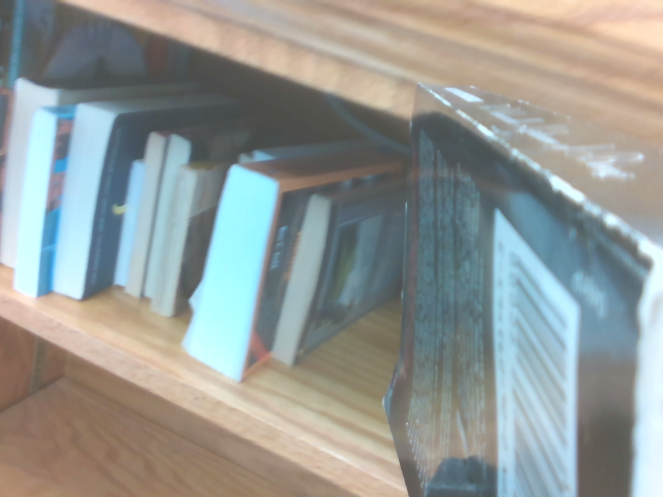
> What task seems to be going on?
Something with a barcode label seems to be being put on or taken off a bookshelf.
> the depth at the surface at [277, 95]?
In camera coordinates, the surface at [277, 95] has a depth of 26.2 inches.
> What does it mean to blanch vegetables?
Boil briefly, then cool in ice water
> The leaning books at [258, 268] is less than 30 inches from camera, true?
yes
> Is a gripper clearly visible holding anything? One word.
No
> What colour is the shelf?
The shelf is a light brown wood colour.
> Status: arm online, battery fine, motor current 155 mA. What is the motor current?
155 mA
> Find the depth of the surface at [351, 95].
From the lens, the surface at [351, 95] is about 10.7 inches away.
